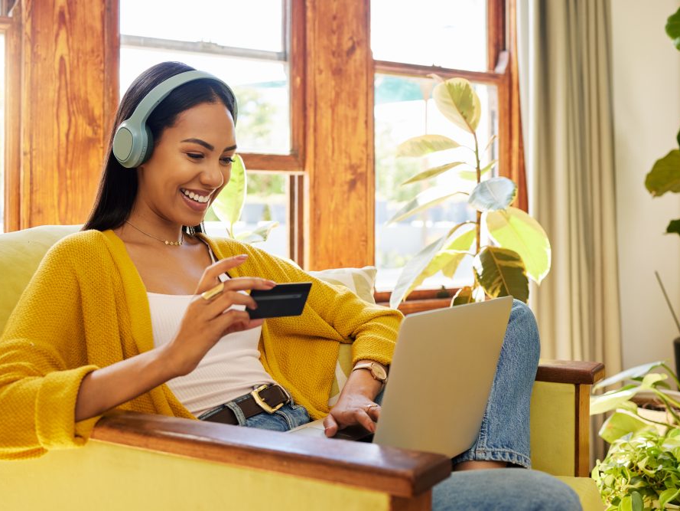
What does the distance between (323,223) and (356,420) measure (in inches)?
60.9

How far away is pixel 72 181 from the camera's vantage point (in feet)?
7.80

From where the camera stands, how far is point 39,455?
3.83ft

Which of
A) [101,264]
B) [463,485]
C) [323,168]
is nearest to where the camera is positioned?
[463,485]

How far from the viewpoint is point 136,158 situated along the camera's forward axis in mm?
1427

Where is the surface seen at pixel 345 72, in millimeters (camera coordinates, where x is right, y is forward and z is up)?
(20, 2976, 689)

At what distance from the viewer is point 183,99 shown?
1.48 metres

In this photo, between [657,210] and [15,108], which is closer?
[15,108]

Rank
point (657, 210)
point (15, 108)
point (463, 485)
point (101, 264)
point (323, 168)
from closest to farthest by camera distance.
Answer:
1. point (463, 485)
2. point (101, 264)
3. point (15, 108)
4. point (323, 168)
5. point (657, 210)

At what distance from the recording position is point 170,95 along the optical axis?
1471 mm

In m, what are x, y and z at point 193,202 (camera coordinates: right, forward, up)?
(-0.28, 1.50, 0.10)

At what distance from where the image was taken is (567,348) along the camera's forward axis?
10.6 ft

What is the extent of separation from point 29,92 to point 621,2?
2.63 meters

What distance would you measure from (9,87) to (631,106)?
2598 millimetres

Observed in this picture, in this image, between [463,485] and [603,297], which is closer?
[463,485]

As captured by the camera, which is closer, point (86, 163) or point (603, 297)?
point (86, 163)

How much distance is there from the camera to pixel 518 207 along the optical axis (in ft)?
11.6

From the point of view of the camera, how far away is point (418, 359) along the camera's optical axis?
1055mm

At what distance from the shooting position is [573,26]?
3334mm

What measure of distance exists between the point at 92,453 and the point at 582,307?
2561 mm

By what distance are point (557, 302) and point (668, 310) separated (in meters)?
0.73

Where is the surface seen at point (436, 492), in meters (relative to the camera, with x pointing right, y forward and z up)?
(0.12, 1.01, -0.30)

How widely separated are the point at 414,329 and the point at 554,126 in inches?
97.6
